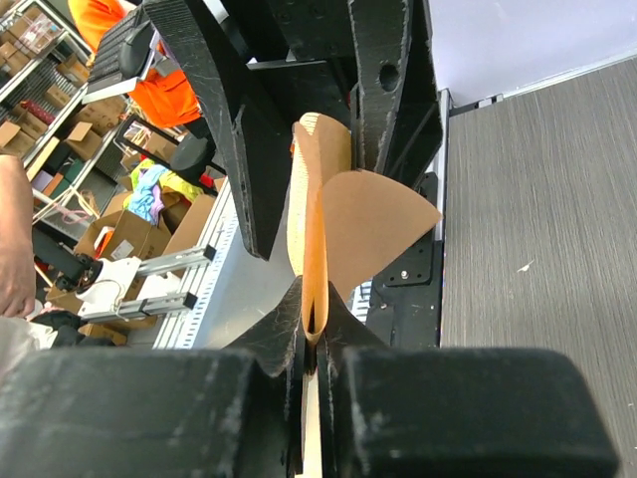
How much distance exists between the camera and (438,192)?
59.6 cm

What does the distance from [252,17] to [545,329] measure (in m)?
0.411

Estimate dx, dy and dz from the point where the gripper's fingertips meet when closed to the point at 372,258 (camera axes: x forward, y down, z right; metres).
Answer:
(0.007, -0.010, 0.024)

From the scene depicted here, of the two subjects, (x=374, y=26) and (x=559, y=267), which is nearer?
(x=374, y=26)

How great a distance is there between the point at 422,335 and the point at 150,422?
1.599 feet

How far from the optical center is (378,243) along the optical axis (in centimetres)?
15.4

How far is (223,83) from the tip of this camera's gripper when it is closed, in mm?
93

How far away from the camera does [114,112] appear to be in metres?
3.748

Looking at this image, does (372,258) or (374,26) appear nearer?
(374,26)

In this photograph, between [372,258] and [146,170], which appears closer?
[372,258]

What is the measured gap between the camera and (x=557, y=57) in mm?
617

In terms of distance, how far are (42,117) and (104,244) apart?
1875 millimetres

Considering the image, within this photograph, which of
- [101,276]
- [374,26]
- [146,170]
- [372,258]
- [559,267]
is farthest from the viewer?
[146,170]

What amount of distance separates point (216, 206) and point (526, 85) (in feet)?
2.328

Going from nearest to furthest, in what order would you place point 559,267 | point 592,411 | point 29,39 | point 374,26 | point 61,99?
point 592,411
point 374,26
point 559,267
point 29,39
point 61,99

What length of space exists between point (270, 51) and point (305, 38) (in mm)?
27

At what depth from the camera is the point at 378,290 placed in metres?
0.554

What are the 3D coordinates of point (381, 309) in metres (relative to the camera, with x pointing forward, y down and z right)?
(0.535, 0.097, 0.084)

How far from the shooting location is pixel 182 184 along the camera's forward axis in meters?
2.642

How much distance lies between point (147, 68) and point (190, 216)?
27.99 inches

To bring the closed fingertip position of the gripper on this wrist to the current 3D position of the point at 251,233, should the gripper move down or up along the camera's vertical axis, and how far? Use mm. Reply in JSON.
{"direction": "up", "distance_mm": 20}

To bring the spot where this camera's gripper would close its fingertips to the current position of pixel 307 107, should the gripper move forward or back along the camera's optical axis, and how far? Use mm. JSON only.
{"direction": "forward", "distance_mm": 48}

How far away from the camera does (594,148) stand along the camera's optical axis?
19.49 inches

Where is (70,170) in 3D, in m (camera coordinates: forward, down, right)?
(3.444, -0.605, -2.230)

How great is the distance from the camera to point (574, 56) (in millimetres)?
609

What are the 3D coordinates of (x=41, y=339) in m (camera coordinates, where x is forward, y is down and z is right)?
(1.050, 0.274, -0.759)

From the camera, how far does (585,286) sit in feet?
1.355
